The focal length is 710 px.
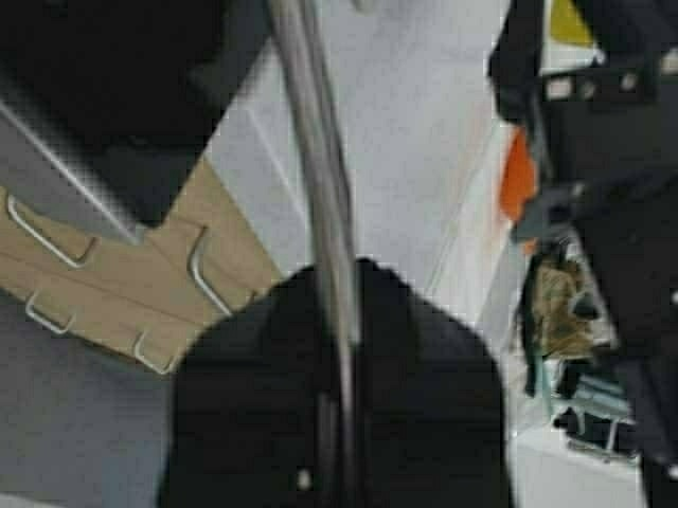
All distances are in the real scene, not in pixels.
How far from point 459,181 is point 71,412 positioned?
1.140 metres

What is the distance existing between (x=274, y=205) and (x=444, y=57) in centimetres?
18.1

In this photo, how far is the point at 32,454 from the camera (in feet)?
4.450

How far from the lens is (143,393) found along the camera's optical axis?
1.597 m

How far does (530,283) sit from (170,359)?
593 millimetres

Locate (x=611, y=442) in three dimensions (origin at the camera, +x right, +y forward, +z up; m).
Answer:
(0.676, 1.734, -0.424)

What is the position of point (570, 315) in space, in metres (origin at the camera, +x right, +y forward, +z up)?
(0.422, 1.279, -0.078)

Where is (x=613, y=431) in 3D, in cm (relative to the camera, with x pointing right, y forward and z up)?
(68.6, 174.7, -39.8)

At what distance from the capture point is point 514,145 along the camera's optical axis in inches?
27.61

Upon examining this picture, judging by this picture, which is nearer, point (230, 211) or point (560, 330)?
point (230, 211)

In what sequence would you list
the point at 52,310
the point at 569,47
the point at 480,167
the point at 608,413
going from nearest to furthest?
the point at 480,167, the point at 569,47, the point at 52,310, the point at 608,413

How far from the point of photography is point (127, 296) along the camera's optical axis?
78.2 centimetres

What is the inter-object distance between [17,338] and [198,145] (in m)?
1.162

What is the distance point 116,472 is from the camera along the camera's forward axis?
1580 millimetres

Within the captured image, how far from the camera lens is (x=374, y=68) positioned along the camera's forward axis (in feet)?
1.103

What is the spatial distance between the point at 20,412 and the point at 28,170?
124.8 cm

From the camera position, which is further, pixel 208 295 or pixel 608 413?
pixel 608 413

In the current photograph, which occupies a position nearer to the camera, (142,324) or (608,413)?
(142,324)

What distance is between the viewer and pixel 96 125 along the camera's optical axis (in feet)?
0.600

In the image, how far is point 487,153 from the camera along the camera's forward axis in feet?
2.030

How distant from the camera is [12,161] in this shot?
19.1cm

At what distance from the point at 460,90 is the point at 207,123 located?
0.299m

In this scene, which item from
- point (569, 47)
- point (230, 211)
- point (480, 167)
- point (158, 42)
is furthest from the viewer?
point (569, 47)
